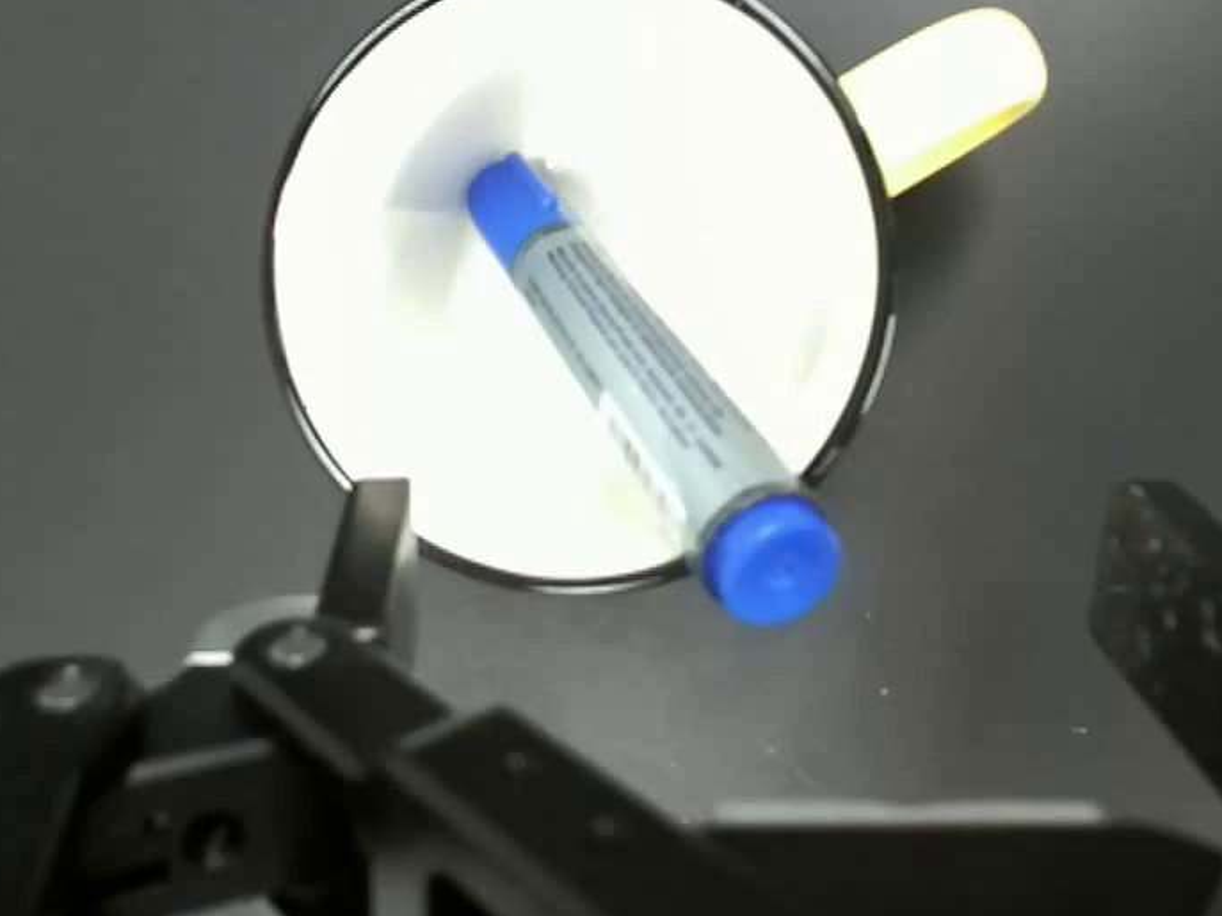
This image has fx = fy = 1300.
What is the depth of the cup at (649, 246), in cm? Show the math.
Real span ≈ 9.3 cm
Edges: (333, 72), (881, 374)
Span in pixels = √((881 - 333)² + (374 - 72)²) = 626 px
Distance from the camera = focal length × real span / span in pixels = 1300 × 9.3 / 626 = 19.3 cm
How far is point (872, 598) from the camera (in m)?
0.27
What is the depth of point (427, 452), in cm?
19.8
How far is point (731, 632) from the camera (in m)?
0.27
